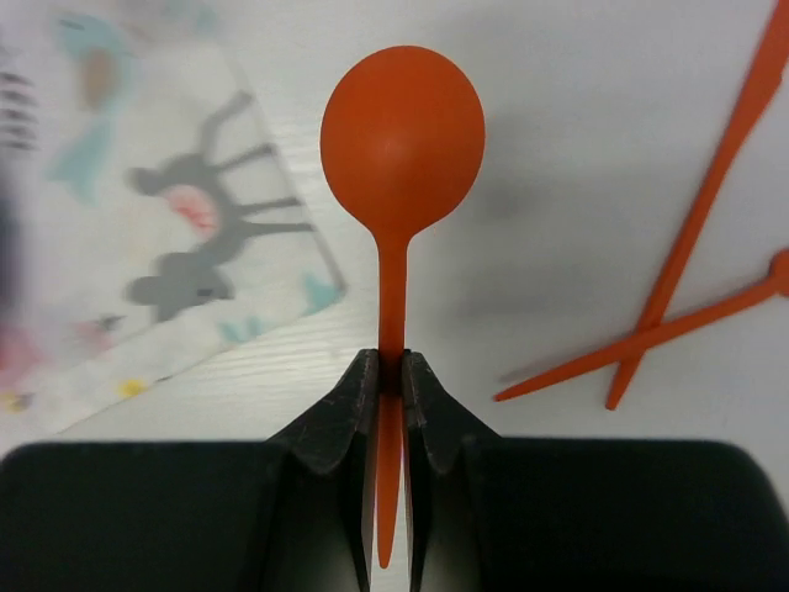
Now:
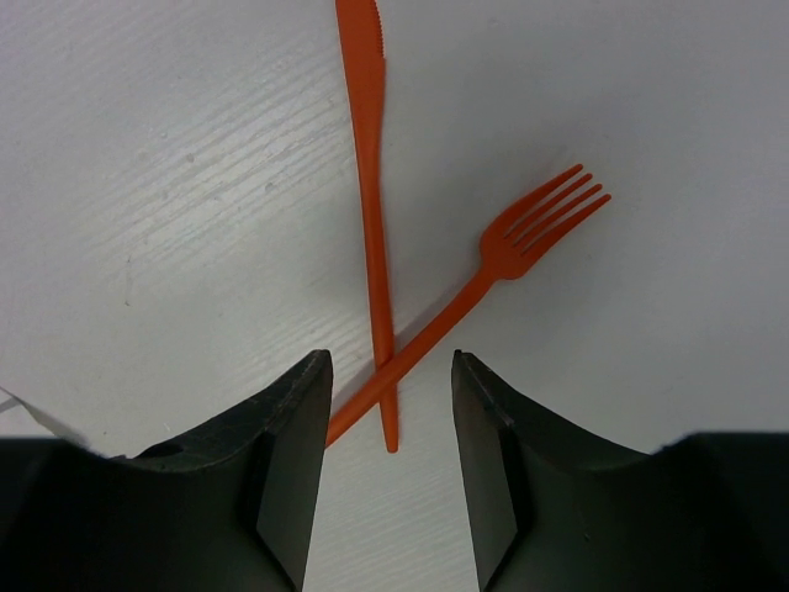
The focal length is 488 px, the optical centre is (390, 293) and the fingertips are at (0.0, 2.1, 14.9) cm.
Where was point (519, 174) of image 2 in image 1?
out of view
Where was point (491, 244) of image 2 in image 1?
[784, 264]
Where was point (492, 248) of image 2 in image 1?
[784, 267]
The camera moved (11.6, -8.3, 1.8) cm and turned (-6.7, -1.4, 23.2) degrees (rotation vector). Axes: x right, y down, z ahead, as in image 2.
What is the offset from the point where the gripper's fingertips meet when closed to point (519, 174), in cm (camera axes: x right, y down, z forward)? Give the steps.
Match in image 1: out of view, so can't triangulate
Estimated depth ≈ 17.4 cm
Right of the camera = (x - centre x) * depth / focal length = (519 - 390) * 17.4 / 488 = 4.6 cm
Down from the camera = (y - centre y) * depth / focal length = (174 - 293) * 17.4 / 488 = -4.2 cm
From the fingertips = (right, down, depth) - fingertips = (4.6, -4.2, 17.4) - (0.0, 2.1, 14.9) = (4.6, -6.3, 2.5) cm
Would closing now pinch that exact spot? no
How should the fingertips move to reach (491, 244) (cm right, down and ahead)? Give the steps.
Match in image 1: (784, 264)
Lens distortion: small
Corrected for the turn = (784, 264) rotated by (6.7, 1.4, -23.2) degrees = (760, 42)
Disparity in x = 760 - 491 = 269 px
Pixels from centre = 760 - 390 = 370 px
Depth = (focal length * move right - pixels from centre * move ahead) / disparity = (488 * 11.6 - 370 * 1.8) / 269 = (5660.8 - 666) / 269 = 4994.8 / 269 = 18.6 cm
Right of the camera = (x - centre x) * depth / focal length = (491 - 390) * 18.6 / 488 = 3.8 cm
Down from the camera = (y - centre y) * depth / focal length = (244 - 293) * 18.6 / 488 = -1.9 cm
From the fingertips = (right, down, depth) - fingertips = (3.8, -1.9, 18.6) - (0.0, 2.1, 14.9) = (3.8, -4.0, 3.7) cm
Would closing now pinch that exact spot? no
